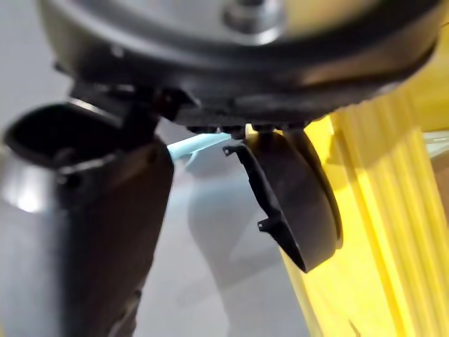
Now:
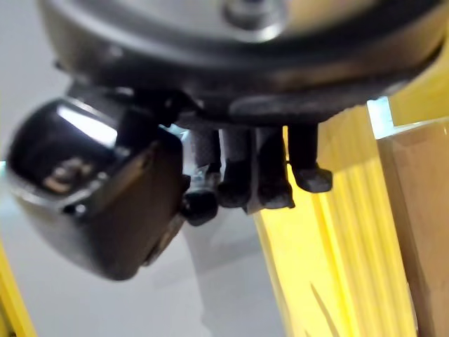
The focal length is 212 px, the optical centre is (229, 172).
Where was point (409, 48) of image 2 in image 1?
on the gripper
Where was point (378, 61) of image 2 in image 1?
on the gripper
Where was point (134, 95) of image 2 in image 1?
on the gripper
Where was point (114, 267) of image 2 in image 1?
on the gripper
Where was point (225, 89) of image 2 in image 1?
on the gripper
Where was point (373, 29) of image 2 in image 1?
on the gripper
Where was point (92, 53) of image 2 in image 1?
on the gripper
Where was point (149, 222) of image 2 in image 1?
on the gripper
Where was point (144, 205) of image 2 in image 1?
on the gripper
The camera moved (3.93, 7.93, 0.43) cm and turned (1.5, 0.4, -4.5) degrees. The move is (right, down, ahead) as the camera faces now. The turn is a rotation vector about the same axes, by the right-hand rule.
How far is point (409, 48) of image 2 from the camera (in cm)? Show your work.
Match in image 1: it moves with the camera, so can't triangulate
Depth by eye ≈ 4.6 cm
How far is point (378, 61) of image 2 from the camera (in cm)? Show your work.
Match in image 1: it moves with the camera, so can't triangulate
Depth by eye ≈ 4.7 cm
